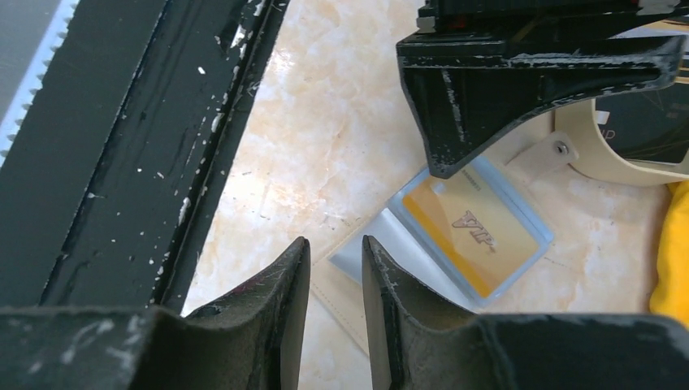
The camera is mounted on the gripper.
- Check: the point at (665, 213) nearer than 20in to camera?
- Yes.
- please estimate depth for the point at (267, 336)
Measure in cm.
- Approximately 6.7cm.
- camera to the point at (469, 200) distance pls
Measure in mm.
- Looks like 238mm.
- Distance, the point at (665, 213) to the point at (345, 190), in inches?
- ~9.6in
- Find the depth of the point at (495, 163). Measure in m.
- Around 0.256m.
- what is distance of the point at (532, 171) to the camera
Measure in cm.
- The depth is 25.8cm.
